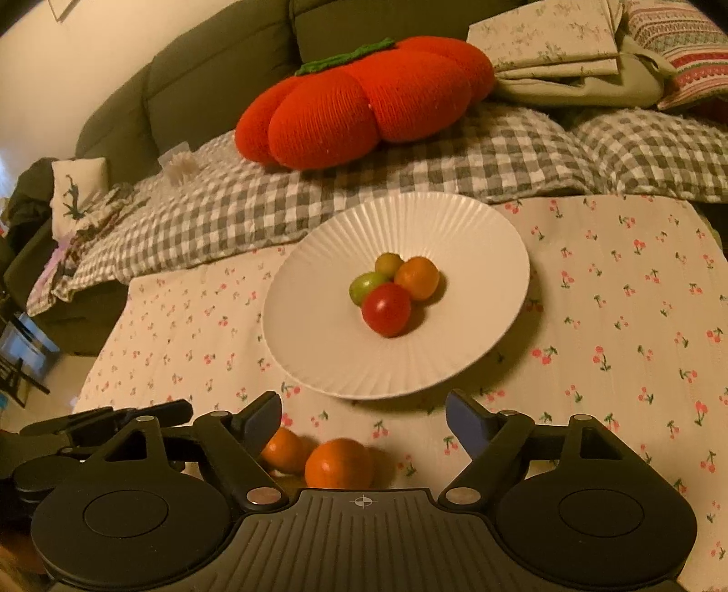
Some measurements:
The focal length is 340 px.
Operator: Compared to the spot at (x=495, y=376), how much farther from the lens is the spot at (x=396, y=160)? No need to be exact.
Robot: 14 cm
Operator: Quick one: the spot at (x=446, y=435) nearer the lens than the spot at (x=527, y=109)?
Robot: Yes
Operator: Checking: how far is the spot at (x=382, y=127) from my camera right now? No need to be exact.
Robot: 32 cm
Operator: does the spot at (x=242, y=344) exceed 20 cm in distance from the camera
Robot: Yes
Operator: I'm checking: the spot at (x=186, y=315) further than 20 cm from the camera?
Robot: Yes
